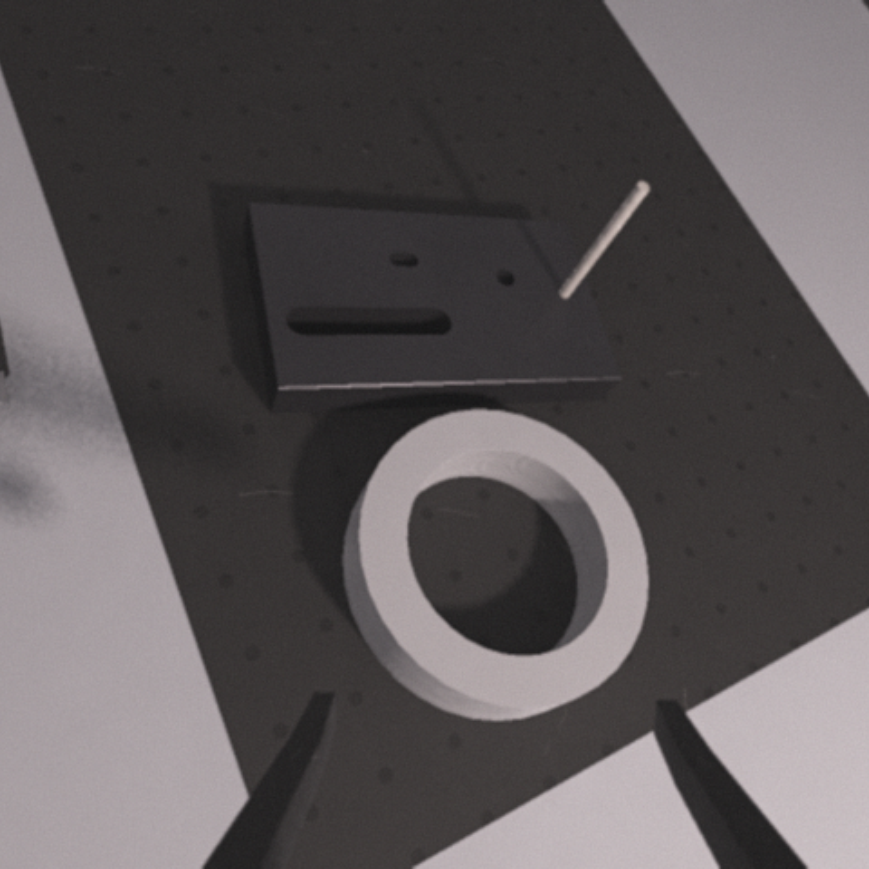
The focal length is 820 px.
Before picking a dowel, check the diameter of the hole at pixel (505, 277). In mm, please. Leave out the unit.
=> 9
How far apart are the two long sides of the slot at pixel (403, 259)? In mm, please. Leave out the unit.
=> 7
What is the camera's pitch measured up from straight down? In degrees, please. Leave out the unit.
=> 34
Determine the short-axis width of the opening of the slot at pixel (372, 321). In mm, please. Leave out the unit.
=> 13
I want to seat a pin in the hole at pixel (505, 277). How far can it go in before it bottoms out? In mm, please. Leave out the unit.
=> 5
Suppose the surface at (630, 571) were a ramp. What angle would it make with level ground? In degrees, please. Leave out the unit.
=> 0
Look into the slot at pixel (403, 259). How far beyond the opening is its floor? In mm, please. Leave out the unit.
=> 6
